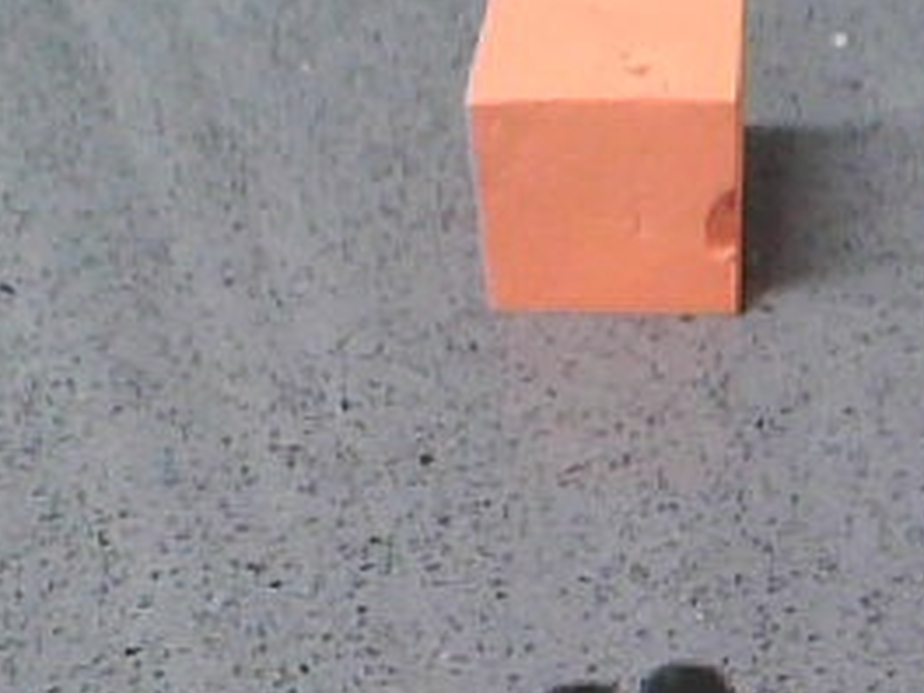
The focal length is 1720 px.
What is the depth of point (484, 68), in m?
0.380
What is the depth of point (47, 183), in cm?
45.8
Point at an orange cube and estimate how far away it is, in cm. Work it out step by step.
Pixel: (610, 180)
Endpoints: (470, 131), (747, 131)
Size in the image = 747 − 470 = 277 px
Real size ≈ 6.0 cm
Depth = focal length × real size ÷ size in the image = 1720 × 6.0 ÷ 277 = 37.3 cm
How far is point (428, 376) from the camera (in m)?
0.396
